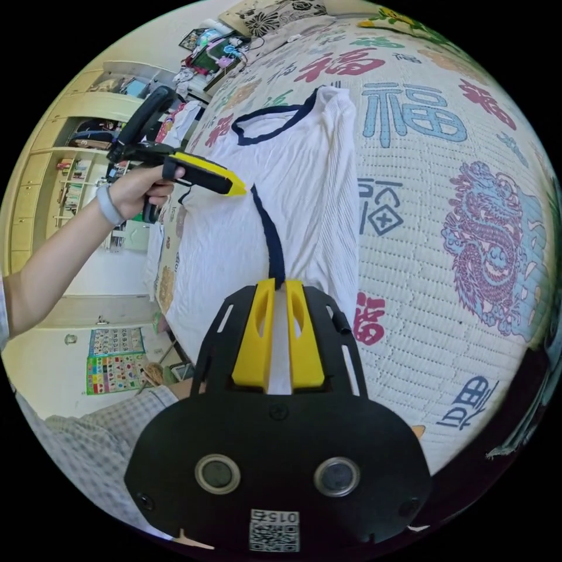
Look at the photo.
### Estimate how far from the lens the point at [255, 340] is. Give it in cm. Just the number.
7.5

### How far off is the point at [232, 277] from the point at [398, 164] in cm? Just the number.
25.4

### Depth estimate for the point at [267, 428], please. Give it in cm. Just the number.
3.9

### is the point at [398, 164] closer than 8.3 centimetres to the camera
no

### So how far away from us is the point at [232, 277] in this picture in cm? Just the number.
24.4

### In the actual world, the point at [364, 401] is how far from the point at [257, 227] in cm? Just the number.
21.9

### Roughly how far is the point at [255, 340] from the point at [325, 168] in the actual scene in cm? Just the number.
18.7

